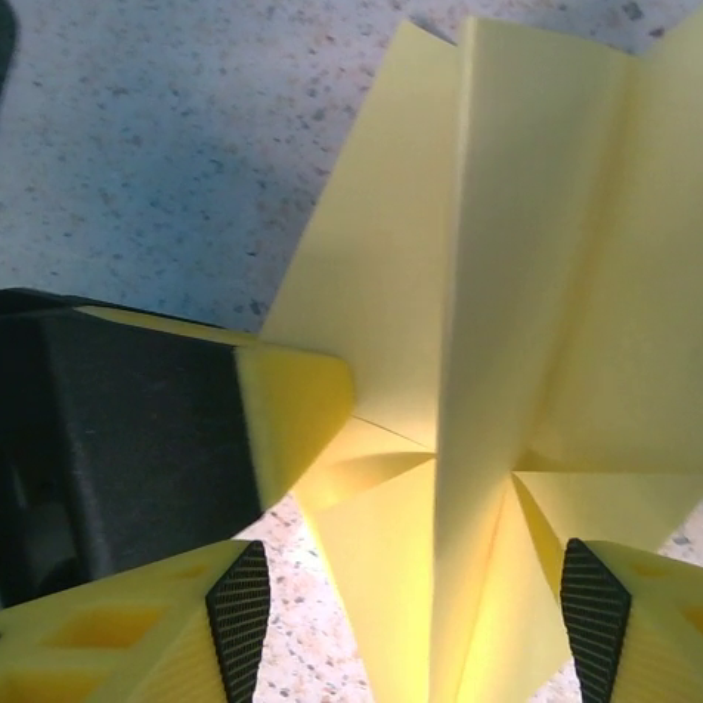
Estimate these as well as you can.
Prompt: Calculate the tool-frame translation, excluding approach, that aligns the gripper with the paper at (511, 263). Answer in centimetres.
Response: Shift 2.4 cm right and 3.0 cm up.

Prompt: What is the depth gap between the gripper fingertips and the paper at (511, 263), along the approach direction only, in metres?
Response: 0.068 m or so.

